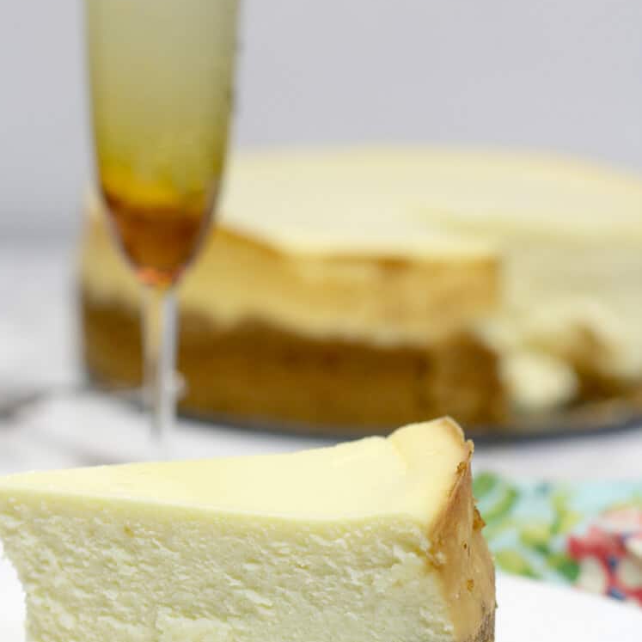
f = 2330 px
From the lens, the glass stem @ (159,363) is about 743 mm away.
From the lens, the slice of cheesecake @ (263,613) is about 501 mm away.
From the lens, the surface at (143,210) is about 704 mm away.
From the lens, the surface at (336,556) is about 488 mm away.
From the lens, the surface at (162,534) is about 502 mm away.
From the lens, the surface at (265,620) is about 502 mm away.
